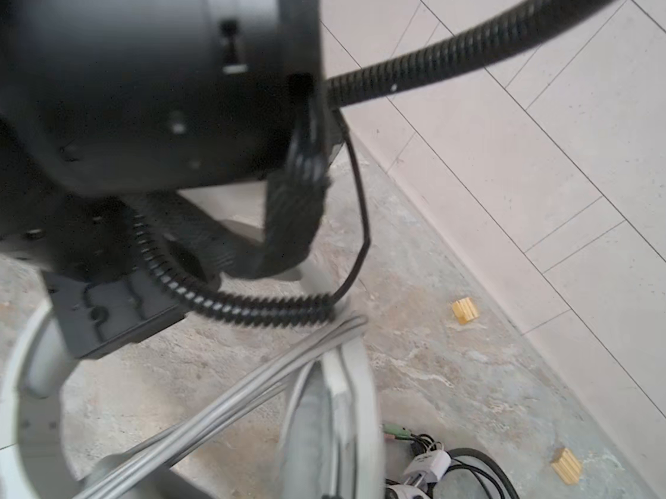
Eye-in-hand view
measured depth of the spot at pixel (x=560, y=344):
0.614 metres.
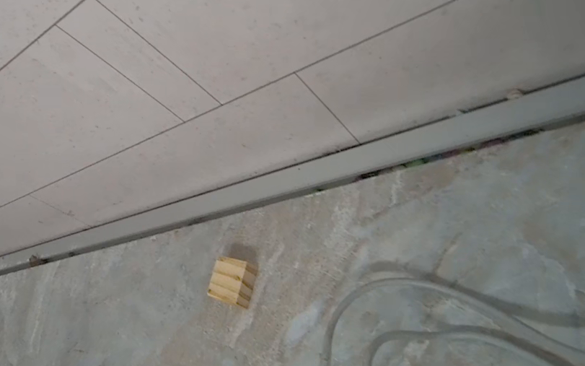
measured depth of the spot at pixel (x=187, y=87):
0.332 metres.
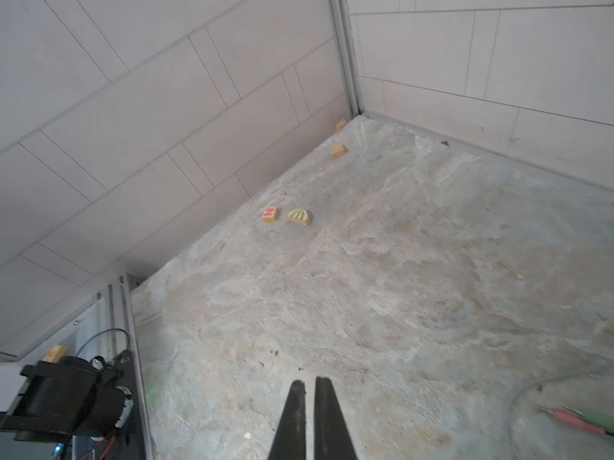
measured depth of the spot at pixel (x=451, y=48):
0.468 metres.
